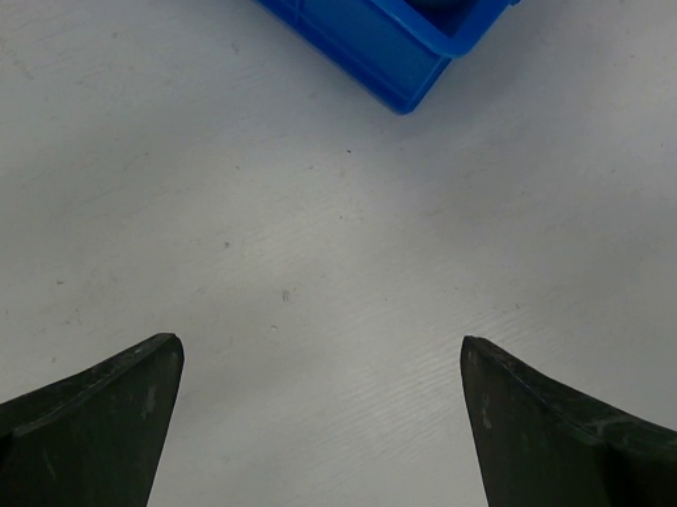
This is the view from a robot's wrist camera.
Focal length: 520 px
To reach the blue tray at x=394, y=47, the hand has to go right.
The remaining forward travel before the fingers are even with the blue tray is 175 millimeters.
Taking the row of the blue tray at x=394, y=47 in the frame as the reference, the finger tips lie below it.
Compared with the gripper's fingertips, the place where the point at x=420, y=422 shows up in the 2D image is lower.
